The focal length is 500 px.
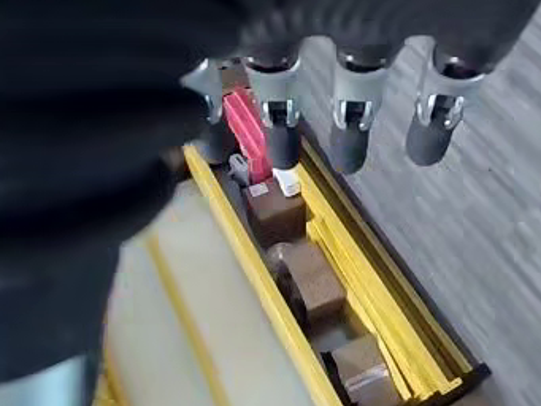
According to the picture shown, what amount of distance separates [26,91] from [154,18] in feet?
0.052

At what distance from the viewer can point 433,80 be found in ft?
0.487

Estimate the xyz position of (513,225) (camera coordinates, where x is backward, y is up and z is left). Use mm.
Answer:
(-1215, -57, -599)

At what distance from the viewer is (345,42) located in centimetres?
12.1

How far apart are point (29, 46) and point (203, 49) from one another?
2.3cm

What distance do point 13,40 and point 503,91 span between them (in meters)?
1.211

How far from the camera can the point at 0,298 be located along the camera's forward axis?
6.8 cm

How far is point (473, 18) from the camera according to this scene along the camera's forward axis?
101 millimetres

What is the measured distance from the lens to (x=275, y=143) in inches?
7.85

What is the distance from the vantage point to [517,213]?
1.189 m

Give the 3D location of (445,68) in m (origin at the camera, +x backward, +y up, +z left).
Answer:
(-0.136, 0.036, -0.047)

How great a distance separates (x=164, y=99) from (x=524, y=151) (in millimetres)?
1205

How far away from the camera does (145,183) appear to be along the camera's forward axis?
7.1cm

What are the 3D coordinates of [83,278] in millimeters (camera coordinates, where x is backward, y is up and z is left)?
(-74, -11, 27)

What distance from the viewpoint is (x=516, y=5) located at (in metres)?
0.098

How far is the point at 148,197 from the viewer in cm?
7.3

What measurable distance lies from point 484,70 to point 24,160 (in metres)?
0.121

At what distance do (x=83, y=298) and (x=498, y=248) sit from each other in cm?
137.1
